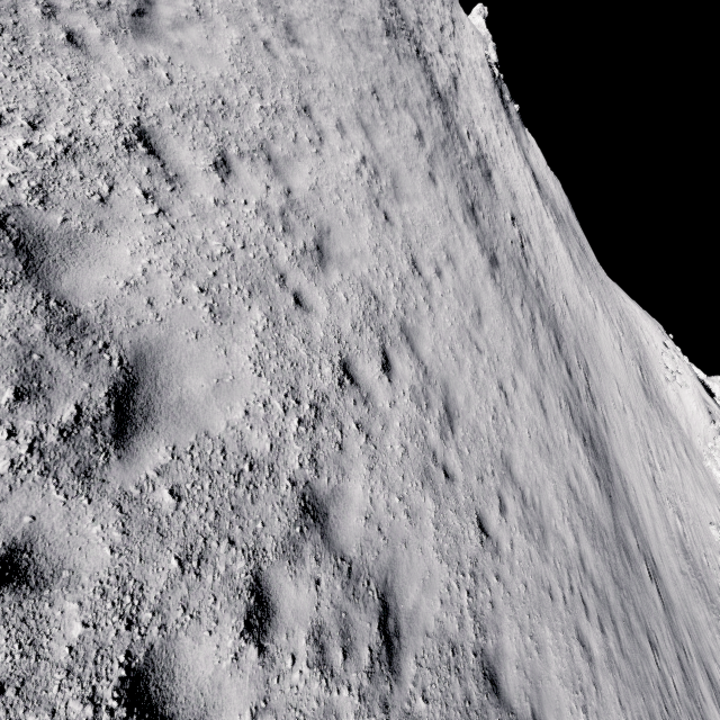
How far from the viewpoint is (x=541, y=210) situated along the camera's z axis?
25.5m

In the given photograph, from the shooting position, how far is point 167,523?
330 cm

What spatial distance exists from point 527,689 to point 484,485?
328 cm

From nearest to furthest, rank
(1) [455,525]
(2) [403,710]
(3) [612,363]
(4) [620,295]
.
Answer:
1. (2) [403,710]
2. (1) [455,525]
3. (3) [612,363]
4. (4) [620,295]

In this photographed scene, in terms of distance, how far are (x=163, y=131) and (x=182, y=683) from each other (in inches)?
244

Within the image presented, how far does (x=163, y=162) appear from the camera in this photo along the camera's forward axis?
4.72 meters

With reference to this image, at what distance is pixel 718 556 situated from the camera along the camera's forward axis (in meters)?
26.9

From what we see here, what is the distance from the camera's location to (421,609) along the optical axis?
16.7ft

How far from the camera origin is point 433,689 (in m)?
4.71

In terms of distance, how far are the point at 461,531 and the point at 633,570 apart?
36.9ft

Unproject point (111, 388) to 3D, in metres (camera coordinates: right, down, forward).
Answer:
(-2.35, 0.27, 3.41)

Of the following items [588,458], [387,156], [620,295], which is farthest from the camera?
[620,295]

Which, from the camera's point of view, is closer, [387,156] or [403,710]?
[403,710]

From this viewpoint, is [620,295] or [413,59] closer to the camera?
[413,59]

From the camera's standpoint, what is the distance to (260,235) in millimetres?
5488

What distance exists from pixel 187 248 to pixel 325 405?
2744 mm

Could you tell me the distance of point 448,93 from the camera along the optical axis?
16938mm

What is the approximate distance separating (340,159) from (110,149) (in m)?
4.82

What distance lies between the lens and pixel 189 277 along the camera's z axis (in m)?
4.40

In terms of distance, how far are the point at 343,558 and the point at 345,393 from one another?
2.25m

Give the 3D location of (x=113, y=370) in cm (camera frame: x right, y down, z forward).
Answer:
(-238, 10, 348)

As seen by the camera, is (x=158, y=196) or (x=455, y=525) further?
(x=455, y=525)

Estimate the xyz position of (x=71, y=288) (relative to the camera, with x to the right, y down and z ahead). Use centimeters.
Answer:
(-280, -69, 349)
